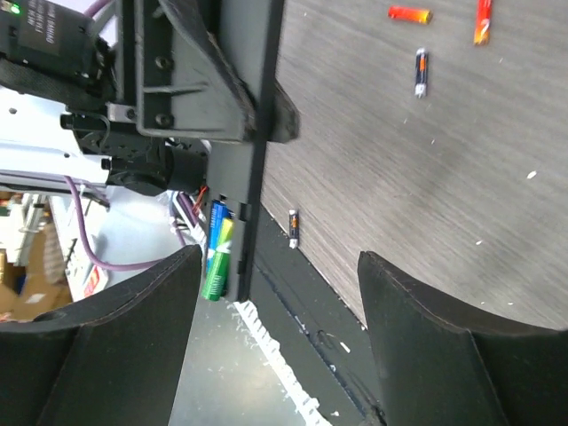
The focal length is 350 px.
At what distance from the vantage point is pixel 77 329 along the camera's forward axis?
0.061 m

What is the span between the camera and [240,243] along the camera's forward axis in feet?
0.550

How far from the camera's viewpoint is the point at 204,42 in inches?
6.20

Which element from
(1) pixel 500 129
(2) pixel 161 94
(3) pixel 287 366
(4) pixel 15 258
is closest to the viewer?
(2) pixel 161 94

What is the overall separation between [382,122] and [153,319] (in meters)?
0.299

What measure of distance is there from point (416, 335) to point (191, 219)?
491 millimetres

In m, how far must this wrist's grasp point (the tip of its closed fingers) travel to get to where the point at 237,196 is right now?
0.035

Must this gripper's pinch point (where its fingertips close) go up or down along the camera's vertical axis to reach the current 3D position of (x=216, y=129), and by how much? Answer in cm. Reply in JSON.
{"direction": "up", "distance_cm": 5.5}

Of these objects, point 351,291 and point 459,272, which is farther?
point 351,291

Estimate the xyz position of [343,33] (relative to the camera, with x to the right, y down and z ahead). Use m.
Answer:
(0.064, -0.196, 0.376)

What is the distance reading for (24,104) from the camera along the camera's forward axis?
0.901 ft

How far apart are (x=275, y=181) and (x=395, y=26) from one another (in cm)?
20.8

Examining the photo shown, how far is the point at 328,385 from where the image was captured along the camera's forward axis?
13.85 inches

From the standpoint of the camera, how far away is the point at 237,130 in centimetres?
14.2

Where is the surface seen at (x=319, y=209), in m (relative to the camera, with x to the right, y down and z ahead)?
(0.037, -0.004, 0.381)

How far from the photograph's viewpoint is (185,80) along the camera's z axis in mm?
175

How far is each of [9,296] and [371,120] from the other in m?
3.155

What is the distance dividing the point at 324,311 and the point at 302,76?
27.1 cm

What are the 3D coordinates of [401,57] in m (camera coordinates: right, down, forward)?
(0.111, -0.149, 0.329)

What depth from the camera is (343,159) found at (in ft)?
1.199

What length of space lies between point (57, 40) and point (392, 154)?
0.903 feet

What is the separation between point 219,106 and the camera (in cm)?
15.2

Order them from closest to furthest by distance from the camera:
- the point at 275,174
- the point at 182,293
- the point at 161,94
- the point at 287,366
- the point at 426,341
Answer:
the point at 426,341 < the point at 182,293 < the point at 161,94 < the point at 287,366 < the point at 275,174

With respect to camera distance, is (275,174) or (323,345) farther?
(275,174)

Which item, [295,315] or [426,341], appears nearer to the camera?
[426,341]

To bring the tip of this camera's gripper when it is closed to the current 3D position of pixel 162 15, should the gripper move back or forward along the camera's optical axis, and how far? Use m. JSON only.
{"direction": "forward", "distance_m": 0.029}

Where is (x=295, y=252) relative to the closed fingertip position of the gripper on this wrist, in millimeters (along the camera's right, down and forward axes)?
(15, 27, 247)
